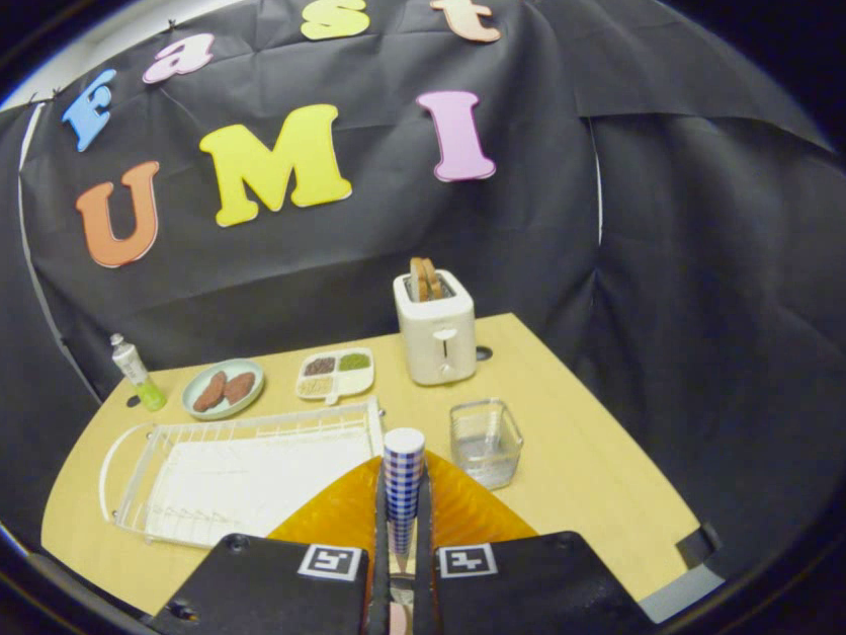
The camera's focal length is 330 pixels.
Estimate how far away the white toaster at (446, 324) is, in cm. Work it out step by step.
True span ≈ 12.0 cm
Edges: (401, 333), (474, 319)
Span in the image = √((474 - 401)² + (333 - 319)²) = 74 px
Distance = focal length × true span / span in the image = 330 × 12.0 / 74 = 53.5 cm
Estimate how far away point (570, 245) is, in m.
0.849
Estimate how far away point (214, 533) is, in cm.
28.4
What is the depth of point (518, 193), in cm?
76.3
